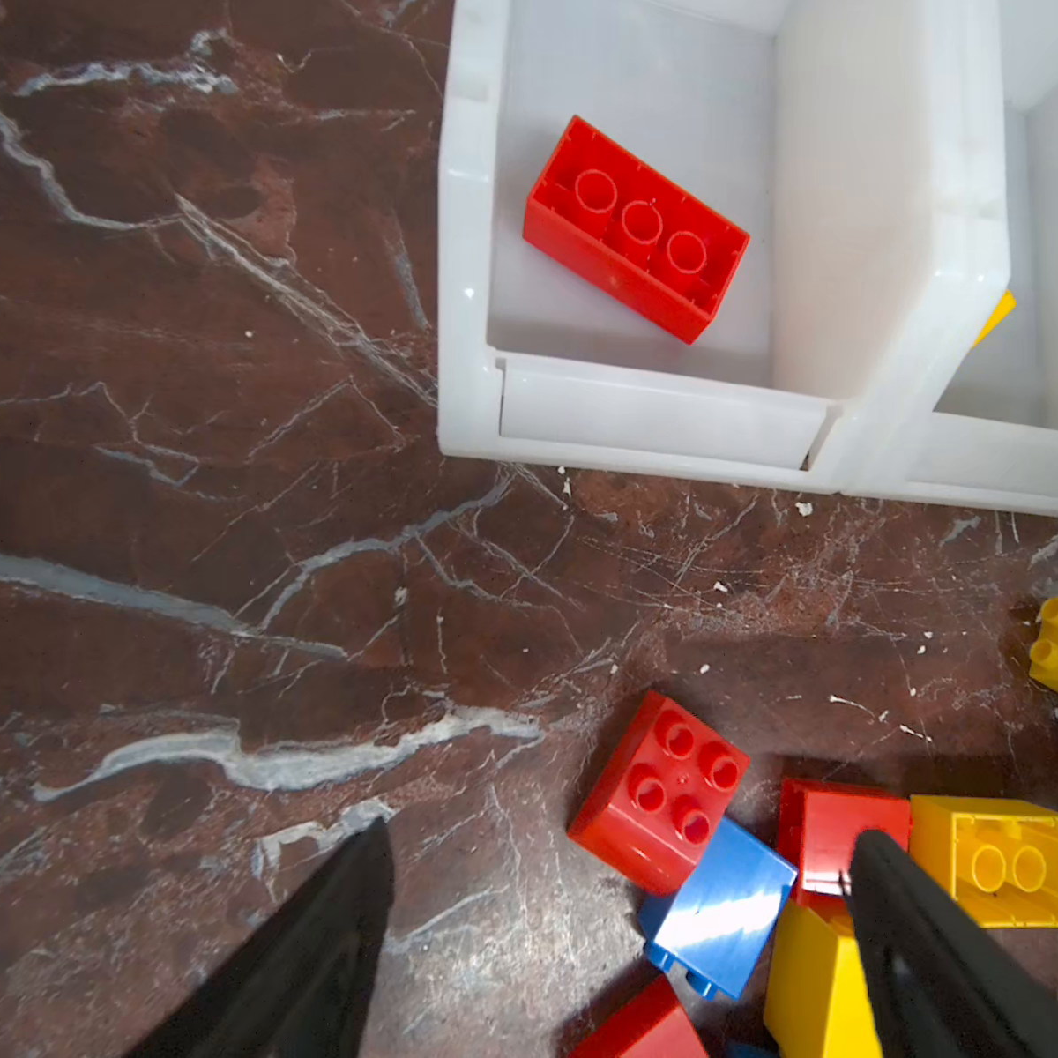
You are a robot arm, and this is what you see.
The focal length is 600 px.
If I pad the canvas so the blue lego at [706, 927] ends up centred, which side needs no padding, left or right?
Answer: left
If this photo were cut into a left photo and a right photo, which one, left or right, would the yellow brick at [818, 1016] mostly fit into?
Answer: right
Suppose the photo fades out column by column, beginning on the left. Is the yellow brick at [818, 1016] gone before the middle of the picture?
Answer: no
